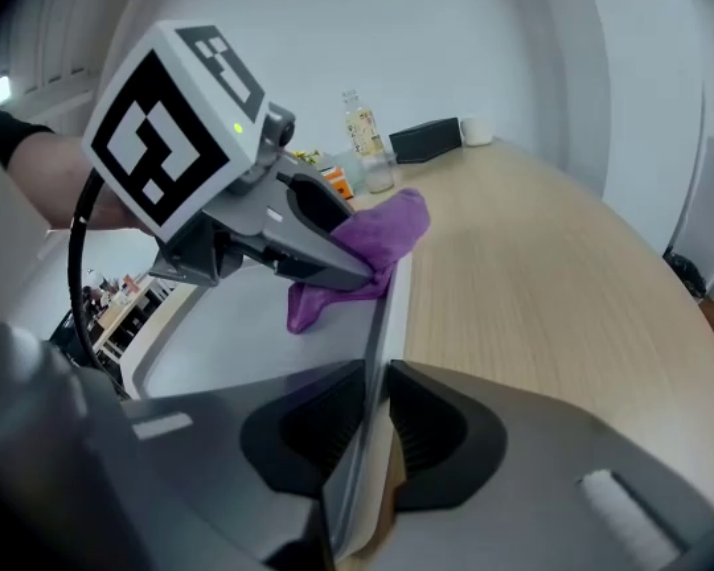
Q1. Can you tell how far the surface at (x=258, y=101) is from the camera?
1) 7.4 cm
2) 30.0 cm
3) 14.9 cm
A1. 1

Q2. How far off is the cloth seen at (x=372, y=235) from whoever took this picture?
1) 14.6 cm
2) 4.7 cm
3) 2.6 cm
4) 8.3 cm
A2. 1

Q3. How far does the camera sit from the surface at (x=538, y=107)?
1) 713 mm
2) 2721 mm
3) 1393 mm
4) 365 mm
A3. 4

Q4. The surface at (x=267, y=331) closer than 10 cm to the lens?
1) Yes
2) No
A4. 2

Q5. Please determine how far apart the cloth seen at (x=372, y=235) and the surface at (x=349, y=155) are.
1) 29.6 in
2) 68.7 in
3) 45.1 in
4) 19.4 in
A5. 4

